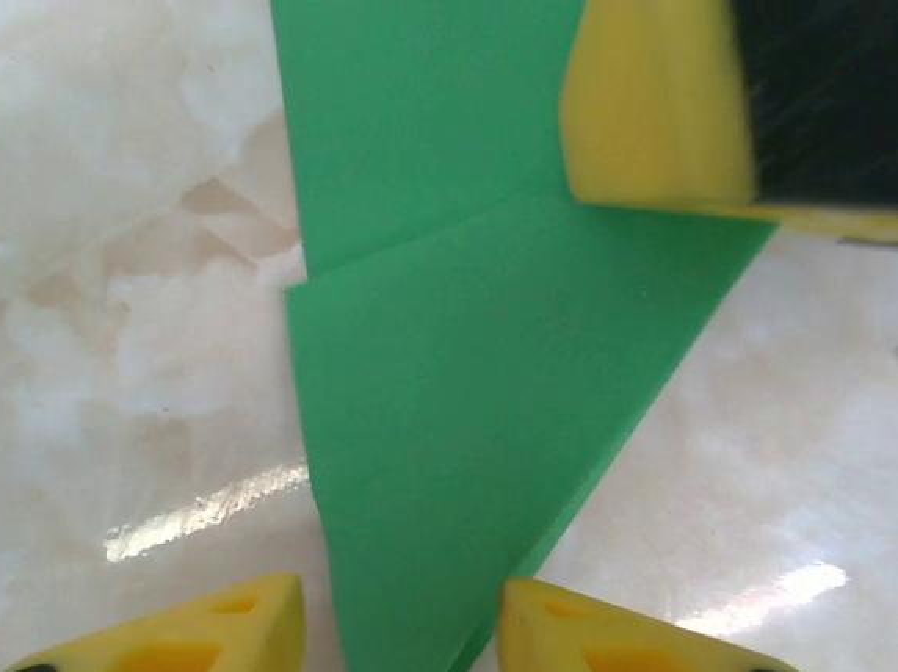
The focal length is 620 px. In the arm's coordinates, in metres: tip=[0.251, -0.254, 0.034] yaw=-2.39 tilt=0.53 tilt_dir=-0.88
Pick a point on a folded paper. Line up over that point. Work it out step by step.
Folded paper: pixel (470, 392)
Going straight down, the gripper lands at: (397, 569)
Error right in the picture: about 0.014 m
Error up in the picture: about 0.034 m
Picture right, in the arm's axes = (cos(yaw), sin(yaw)) = (cos(-2.39), sin(-2.39)) = (-0.731, -0.683)
Picture up, in the arm's axes = (-sin(yaw), cos(yaw)) = (0.683, -0.731)
Move = error right * picture right + error up * picture up = 0.014 * (-0.731, -0.683) + 0.034 * (0.683, -0.731) = (0.013, -0.034) m
Target = tip + move = (0.251, -0.254) + (0.013, -0.034) = (0.264, -0.288) m
Length of the move = sqrt(0.013^2 + (-0.034)^2) = 0.036 m
Lined up to begin with (within 0.02 m)? 0.036 >= 0.02, so no
